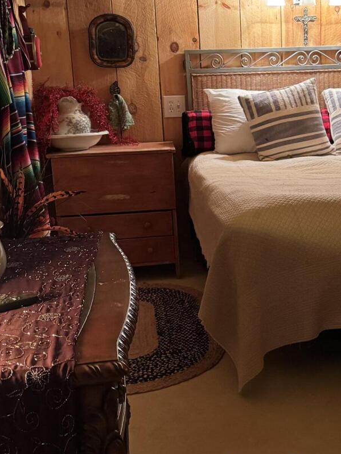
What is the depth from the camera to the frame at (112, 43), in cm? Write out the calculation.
Edges: (111, 13), (111, 68)
Actual span across the line of sight ≈ 33.6 cm
Span in the image = 68 − 13 = 55 px
Focal length ≈ 790 px
Distance from the camera = focal length × actual span / span in the image = 790 × 33.6 / 55 = 482.6 cm
